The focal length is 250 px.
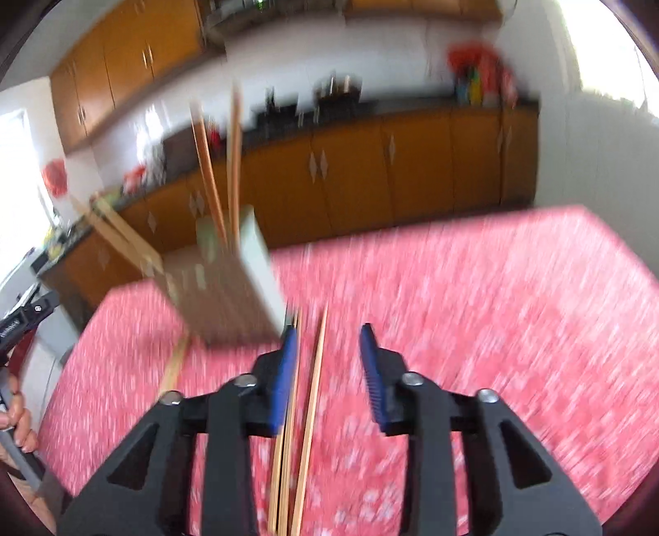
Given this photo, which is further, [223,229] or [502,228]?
[502,228]

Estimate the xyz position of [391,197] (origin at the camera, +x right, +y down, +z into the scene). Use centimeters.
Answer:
(36.3, -41.2, 142.8)

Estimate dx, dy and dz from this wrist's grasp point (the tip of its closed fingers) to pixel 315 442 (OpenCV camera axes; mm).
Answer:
(-13, 119, 59)

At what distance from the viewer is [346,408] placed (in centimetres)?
21.1

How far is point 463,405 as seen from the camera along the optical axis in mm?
68

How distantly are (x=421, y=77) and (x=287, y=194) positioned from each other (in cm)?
137.3

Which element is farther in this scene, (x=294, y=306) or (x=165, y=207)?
(x=165, y=207)

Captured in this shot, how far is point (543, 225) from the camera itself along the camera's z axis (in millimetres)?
354

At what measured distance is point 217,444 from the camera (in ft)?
0.16

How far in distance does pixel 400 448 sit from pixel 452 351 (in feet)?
0.37

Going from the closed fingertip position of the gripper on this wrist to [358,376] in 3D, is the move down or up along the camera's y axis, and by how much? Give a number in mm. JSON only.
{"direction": "down", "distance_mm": 72}

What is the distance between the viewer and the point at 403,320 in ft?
0.92

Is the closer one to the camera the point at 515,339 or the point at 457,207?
the point at 515,339

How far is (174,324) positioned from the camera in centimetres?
36.0

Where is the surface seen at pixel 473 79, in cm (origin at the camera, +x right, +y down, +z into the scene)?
(105.5, -137.4, 124.2)

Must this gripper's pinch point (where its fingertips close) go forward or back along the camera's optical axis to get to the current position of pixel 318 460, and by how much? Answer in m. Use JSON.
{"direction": "forward", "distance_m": 0.044}

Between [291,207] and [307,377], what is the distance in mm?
1292

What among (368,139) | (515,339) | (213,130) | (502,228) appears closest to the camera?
(515,339)

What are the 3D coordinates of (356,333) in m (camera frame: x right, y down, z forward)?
(0.031, 0.074, 0.281)

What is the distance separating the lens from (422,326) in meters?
0.27

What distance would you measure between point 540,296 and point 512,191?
1.62 metres

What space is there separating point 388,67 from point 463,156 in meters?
0.88

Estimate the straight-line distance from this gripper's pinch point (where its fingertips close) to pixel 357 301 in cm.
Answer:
19.7

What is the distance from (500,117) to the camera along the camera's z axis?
108.5 cm

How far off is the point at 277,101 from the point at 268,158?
0.38m

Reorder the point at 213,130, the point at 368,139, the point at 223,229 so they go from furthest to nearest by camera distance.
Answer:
the point at 213,130 > the point at 368,139 > the point at 223,229

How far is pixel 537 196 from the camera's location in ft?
4.49
